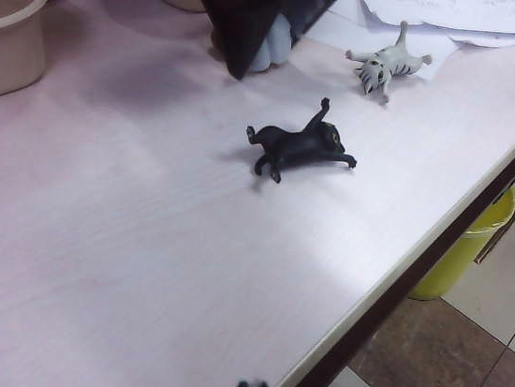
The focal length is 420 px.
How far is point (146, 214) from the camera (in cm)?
20.9
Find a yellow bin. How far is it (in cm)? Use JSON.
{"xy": [445, 274], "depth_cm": 92.3}
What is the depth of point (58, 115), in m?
0.25
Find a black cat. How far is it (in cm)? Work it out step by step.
Location: (316, 142)
Opposite edges: (256, 163), (337, 133)
Apparent size = sqrt((337 - 256)^2 + (163 - 133)^2) = 86 px
Actual size: about 4.9 cm
Distance from the camera = focal length * actual size / apparent size = 420 * 4.9 / 86 = 23.9 cm
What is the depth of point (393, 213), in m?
0.22
